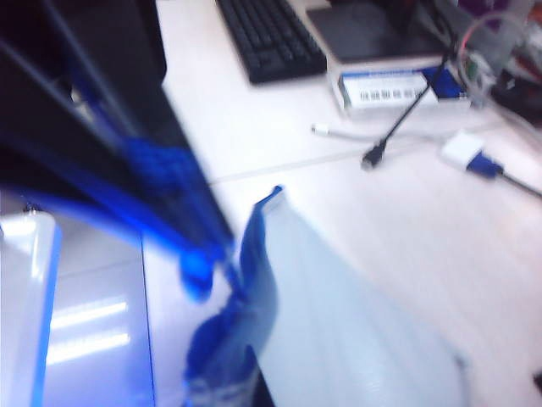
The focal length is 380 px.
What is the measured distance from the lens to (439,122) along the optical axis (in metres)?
0.589

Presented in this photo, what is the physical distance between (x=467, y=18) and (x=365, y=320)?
0.580 metres

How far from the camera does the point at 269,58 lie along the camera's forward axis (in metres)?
0.662

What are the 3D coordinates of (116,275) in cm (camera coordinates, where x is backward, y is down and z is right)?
(-41.8, 8.0, -17.2)

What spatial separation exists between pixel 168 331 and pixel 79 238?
170mm

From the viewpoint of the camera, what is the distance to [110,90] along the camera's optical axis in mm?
71

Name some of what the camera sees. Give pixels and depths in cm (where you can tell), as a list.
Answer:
- white adapter (470,157): 51.7 cm
- cable plug (372,157)
- blue zipper (254,281)
- keyboard (266,37): 70.4 cm
- whitish file bag (347,338): 35.9 cm

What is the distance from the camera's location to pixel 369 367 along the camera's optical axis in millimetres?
342

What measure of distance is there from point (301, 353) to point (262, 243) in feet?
0.421

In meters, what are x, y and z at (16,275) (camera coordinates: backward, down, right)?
(-0.417, 0.079, -0.280)

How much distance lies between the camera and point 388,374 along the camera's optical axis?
0.339 m

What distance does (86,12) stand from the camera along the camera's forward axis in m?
0.076

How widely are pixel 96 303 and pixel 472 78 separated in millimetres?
640

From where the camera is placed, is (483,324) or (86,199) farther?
(483,324)

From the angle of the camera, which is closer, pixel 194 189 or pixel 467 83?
pixel 194 189

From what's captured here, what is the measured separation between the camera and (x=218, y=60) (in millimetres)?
710

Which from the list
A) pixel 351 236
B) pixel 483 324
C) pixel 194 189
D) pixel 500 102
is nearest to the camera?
pixel 194 189

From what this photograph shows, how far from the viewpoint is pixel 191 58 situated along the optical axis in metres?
0.718
